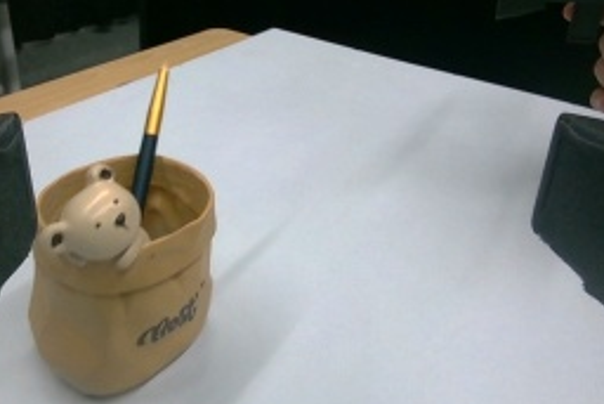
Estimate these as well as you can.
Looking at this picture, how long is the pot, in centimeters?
~10.6 centimetres

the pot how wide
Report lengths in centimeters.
~7.5 centimetres

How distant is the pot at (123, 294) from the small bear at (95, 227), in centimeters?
~3.8 centimetres

